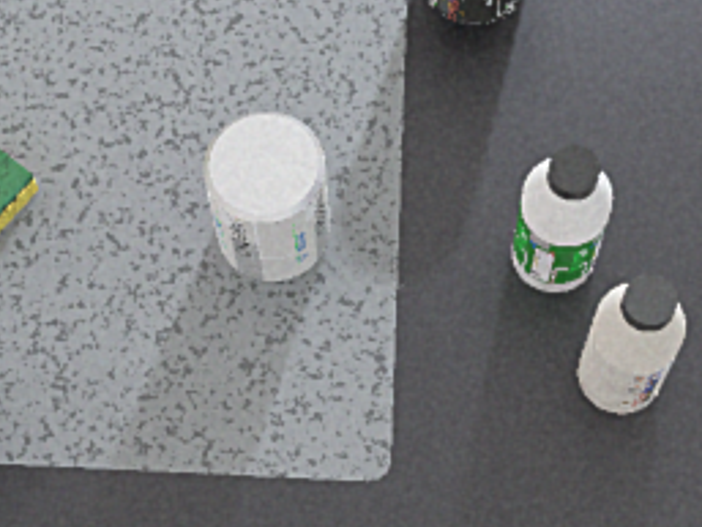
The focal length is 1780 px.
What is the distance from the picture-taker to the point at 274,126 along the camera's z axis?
1.082 meters

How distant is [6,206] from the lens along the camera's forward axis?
1161 mm

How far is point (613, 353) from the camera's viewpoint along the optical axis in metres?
1.040

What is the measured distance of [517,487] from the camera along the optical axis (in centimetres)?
111.5

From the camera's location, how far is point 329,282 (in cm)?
116.3

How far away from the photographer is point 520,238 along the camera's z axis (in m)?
1.120

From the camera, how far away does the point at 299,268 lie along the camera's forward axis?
3.773 ft
